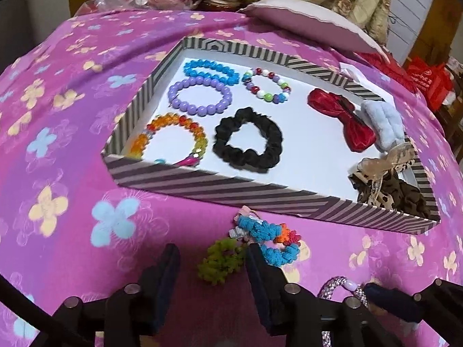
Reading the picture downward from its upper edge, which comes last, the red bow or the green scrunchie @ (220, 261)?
The green scrunchie.
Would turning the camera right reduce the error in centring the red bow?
Yes.
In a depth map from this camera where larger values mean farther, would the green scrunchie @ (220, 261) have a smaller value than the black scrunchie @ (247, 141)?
Yes.
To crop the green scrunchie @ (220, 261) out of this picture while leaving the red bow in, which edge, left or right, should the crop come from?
Left.
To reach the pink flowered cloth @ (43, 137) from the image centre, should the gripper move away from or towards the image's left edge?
Towards.
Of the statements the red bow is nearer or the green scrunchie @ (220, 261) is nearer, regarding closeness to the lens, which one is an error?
The red bow is nearer.
